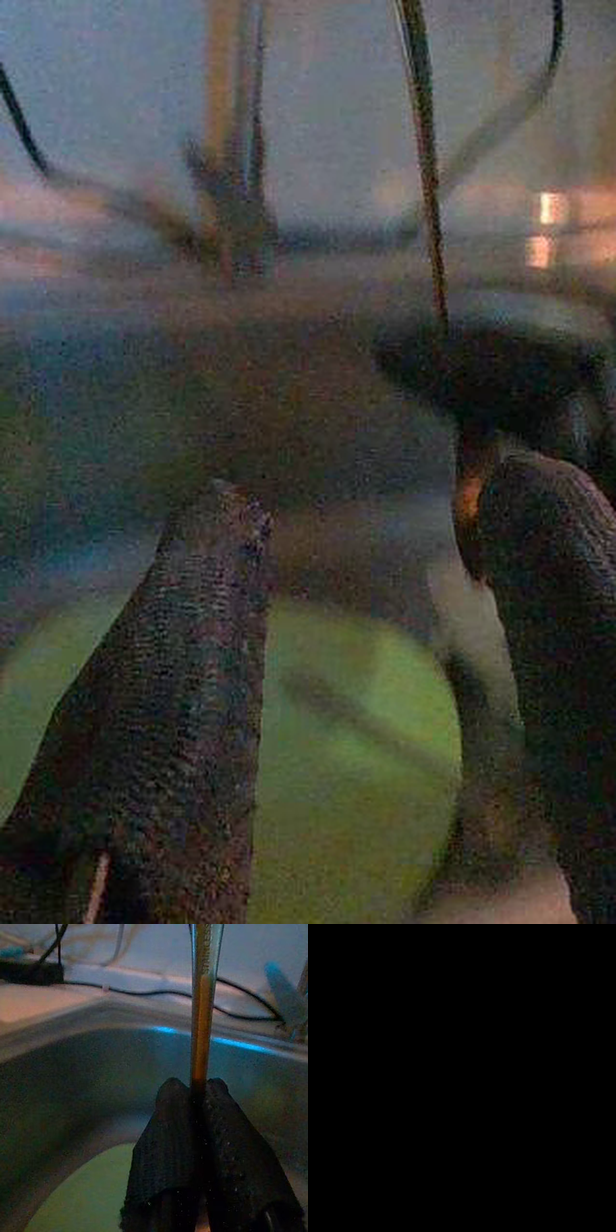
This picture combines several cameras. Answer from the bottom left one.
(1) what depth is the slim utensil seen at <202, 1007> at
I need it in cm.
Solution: 8.0 centimetres
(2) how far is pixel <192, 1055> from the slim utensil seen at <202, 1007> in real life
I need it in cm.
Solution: 1.6 centimetres
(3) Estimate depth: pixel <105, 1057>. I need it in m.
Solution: 0.329 metres
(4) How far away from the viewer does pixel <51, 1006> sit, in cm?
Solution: 36.3 centimetres
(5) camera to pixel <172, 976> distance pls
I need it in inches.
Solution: 15.3 inches
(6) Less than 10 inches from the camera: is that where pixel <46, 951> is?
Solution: no
